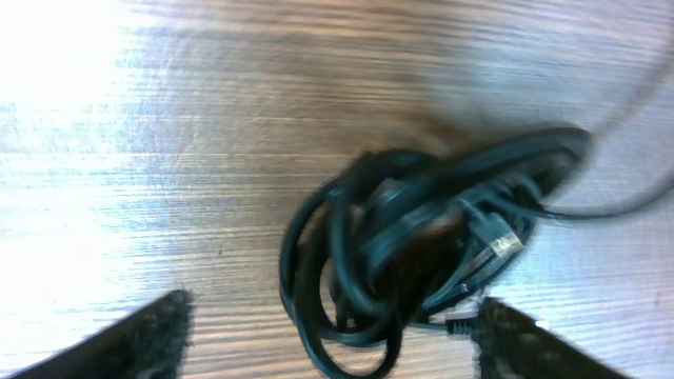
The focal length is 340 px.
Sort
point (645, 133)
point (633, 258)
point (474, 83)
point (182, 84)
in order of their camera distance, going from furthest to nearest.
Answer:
point (633, 258), point (645, 133), point (474, 83), point (182, 84)

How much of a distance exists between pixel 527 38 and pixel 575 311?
17.8 cm

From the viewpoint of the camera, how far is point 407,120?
0.145 meters

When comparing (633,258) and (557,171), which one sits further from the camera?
(633,258)

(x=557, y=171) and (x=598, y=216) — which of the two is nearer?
(x=557, y=171)

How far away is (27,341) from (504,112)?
0.237m

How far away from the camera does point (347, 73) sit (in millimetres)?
132

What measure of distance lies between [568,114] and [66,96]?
0.207 metres

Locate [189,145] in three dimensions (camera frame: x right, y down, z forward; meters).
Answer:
(-0.058, -0.017, 0.132)

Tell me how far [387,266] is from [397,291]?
1.3 cm

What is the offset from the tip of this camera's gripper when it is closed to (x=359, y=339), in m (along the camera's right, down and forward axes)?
(0.010, 0.027, 0.044)

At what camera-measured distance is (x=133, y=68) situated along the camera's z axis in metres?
0.118

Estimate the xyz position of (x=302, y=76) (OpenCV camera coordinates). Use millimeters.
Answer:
(-13, -43, 130)

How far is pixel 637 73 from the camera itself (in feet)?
0.517

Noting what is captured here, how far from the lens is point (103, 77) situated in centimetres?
11.7

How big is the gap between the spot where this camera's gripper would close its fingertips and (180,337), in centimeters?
4.1

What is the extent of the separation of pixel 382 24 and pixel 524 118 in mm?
80

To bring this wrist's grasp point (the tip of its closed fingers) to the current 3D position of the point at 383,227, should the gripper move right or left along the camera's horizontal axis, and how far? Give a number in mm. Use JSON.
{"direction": "right", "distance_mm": 18}

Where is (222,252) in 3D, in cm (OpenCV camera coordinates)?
(-5.1, 2.8, 15.3)

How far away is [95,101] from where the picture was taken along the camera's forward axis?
0.392 feet

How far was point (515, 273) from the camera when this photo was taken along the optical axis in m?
0.194

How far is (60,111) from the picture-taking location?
11.9 centimetres

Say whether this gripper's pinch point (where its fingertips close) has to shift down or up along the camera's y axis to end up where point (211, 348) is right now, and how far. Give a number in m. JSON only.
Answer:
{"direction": "down", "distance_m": 0.047}

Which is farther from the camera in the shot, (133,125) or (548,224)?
(548,224)

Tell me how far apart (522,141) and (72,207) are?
0.184m

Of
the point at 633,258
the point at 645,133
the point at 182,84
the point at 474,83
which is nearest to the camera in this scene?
the point at 182,84

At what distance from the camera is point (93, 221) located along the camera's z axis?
0.136 meters
